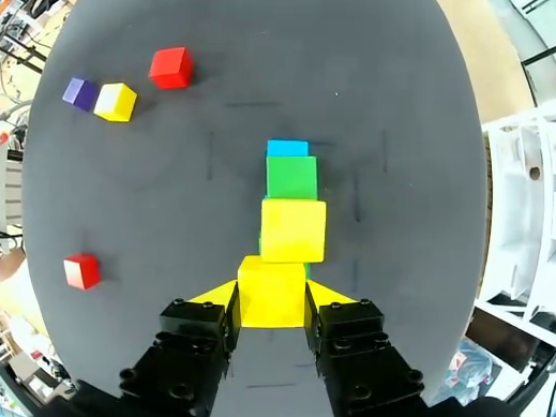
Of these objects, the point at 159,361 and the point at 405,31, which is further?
the point at 405,31

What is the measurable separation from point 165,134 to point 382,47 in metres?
0.251

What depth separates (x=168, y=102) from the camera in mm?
181

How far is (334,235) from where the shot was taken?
0.651 feet

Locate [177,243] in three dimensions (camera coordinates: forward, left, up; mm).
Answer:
(190, 91, -33)

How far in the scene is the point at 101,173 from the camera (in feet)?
0.592

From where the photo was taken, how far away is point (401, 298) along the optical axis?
0.208 meters

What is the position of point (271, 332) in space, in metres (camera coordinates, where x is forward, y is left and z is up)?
(0.201, 0.007, -0.123)

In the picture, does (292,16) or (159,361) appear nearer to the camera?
(159,361)

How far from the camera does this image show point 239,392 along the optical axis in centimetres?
20.5

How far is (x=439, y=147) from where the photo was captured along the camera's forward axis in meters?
0.200

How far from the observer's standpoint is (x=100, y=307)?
188mm

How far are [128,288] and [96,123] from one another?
182 mm

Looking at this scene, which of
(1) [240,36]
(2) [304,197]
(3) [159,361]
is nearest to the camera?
(3) [159,361]

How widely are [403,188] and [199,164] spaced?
0.193 meters

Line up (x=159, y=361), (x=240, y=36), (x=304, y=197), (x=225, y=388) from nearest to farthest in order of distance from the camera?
(x=159, y=361), (x=304, y=197), (x=240, y=36), (x=225, y=388)

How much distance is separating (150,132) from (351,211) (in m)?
0.203

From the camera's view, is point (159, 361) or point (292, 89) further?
point (292, 89)

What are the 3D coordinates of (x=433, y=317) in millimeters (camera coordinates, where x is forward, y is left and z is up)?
(214, -197, -142)

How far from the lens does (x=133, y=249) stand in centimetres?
18.8

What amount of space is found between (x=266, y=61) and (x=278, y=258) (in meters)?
0.183

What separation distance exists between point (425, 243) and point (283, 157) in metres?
0.186

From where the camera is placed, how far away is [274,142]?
162 mm
